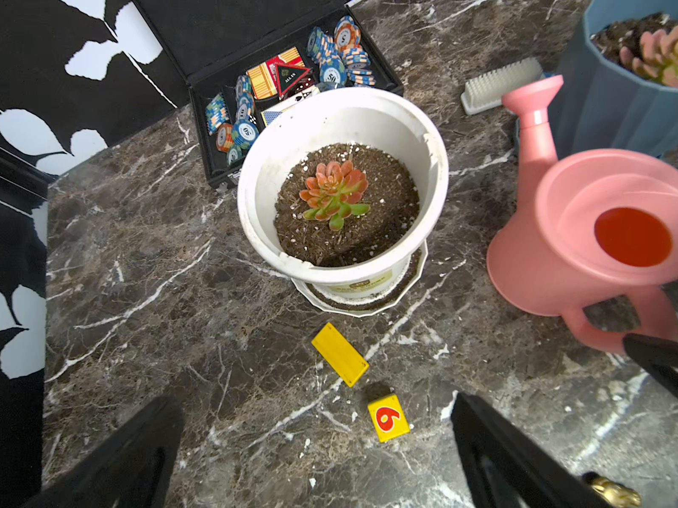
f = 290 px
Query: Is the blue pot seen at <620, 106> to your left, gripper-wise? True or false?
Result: False
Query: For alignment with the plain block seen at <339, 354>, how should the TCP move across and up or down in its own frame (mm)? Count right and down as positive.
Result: (25, 141)
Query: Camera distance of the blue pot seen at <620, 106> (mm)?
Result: 224
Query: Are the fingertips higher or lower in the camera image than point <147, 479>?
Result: Higher
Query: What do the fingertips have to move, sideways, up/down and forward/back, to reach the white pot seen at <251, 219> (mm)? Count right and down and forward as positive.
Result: (-51, -4, 149)
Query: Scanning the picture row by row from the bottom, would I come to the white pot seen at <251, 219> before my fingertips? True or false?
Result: False
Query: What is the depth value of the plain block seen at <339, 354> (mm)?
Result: 298
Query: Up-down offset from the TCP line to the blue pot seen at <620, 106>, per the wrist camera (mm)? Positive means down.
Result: -79
